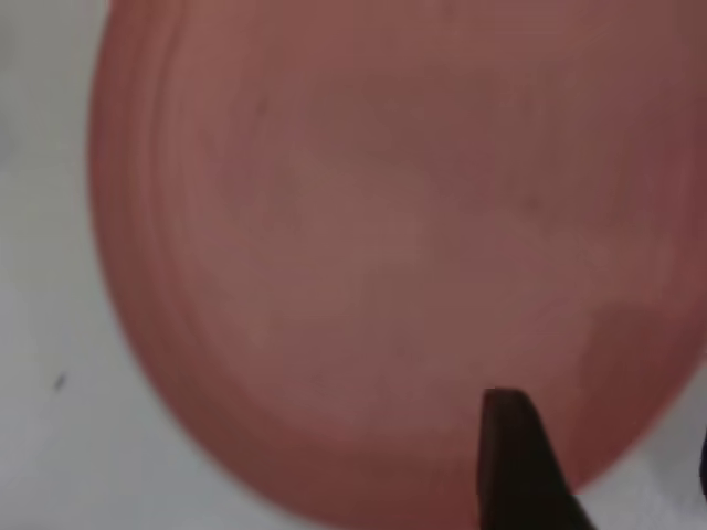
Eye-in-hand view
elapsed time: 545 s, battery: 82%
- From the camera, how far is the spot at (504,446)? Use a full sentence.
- The distance between the lens and the spot at (504,446) is 0.101 meters.
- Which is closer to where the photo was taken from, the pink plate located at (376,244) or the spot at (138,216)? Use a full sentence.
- Between the pink plate located at (376,244) and the spot at (138,216), the lens is nearest to the pink plate located at (376,244).
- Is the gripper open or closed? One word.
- Open
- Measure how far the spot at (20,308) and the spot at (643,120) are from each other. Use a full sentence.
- The spot at (20,308) and the spot at (643,120) sit about 0.264 meters from each other.
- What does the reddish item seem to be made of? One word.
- Plastic
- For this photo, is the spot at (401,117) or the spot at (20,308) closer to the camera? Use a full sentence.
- Checking the spot at (401,117) against the spot at (20,308), the one with less depth is the spot at (401,117).
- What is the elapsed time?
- The elapsed time is 545 s.
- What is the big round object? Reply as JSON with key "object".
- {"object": "plate"}
